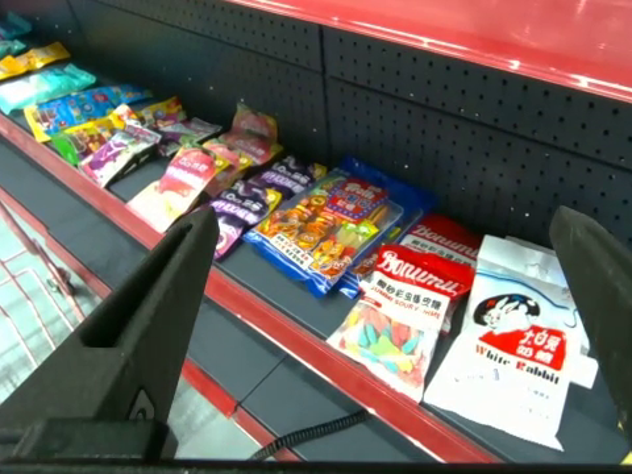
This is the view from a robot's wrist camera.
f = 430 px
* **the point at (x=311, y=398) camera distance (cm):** 90
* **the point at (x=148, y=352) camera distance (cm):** 9
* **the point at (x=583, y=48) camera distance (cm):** 15
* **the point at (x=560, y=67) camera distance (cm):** 16
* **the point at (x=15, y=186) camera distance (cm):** 151
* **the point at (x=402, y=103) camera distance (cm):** 62
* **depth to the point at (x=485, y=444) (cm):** 43
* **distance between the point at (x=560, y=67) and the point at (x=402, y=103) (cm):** 48
